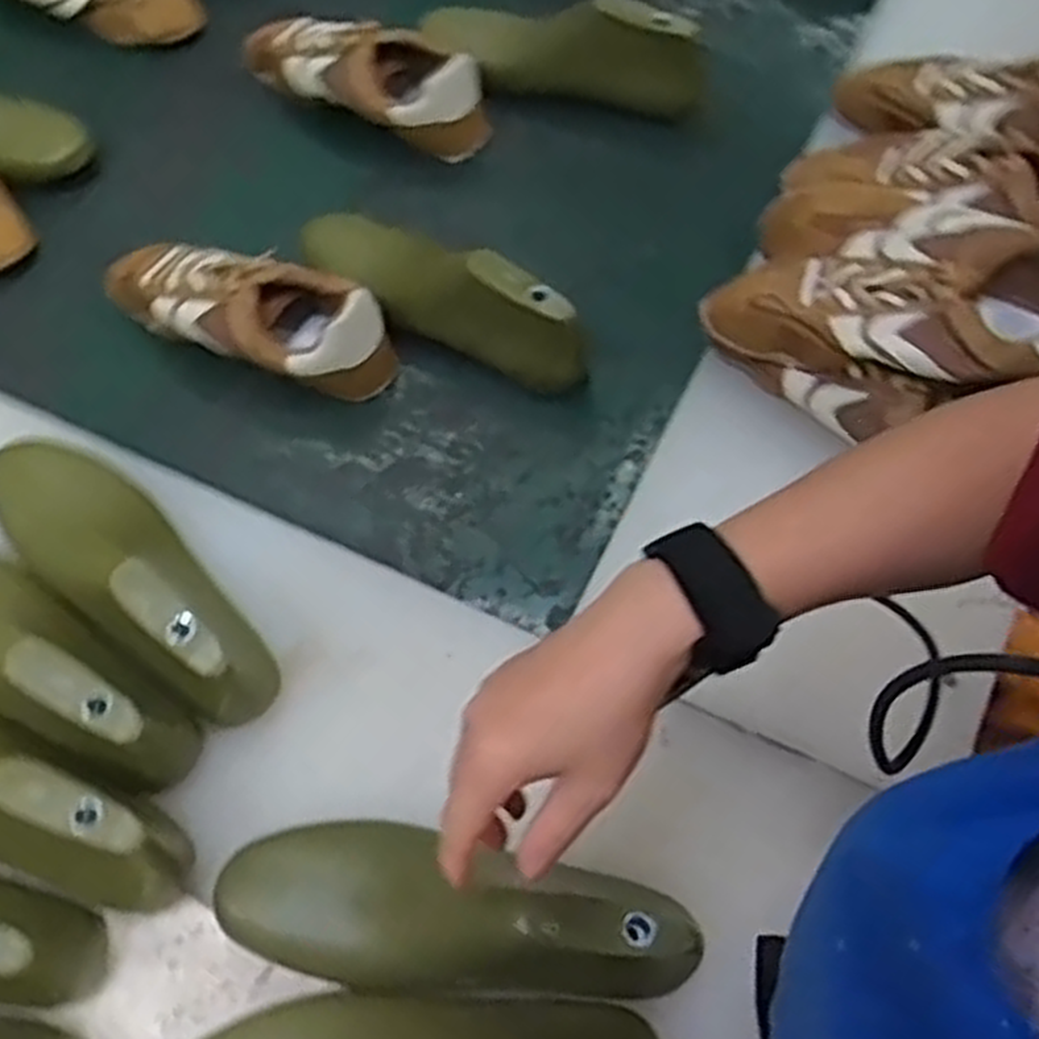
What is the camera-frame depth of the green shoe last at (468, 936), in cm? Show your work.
Edge pixels: (213, 896), (701, 933)
True size across the view ≈ 25.1 cm
Apparent size = √((701 − 213)² + (933 − 896)²) = 489 px
Focal length ≈ 1050 px
Depth = focal length × true size / apparent size = 1050 × 25.1 / 489 = 53.9 cm
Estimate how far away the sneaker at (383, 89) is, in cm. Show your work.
Edge pixels: (254, 30), (493, 131)
True size across the view ≈ 22.7 cm
Apparent size = √((493 − 254)² + (131 − 30)²) = 259 px
Depth = focal length × true size / apparent size = 1050 × 22.7 / 259 = 92.0 cm
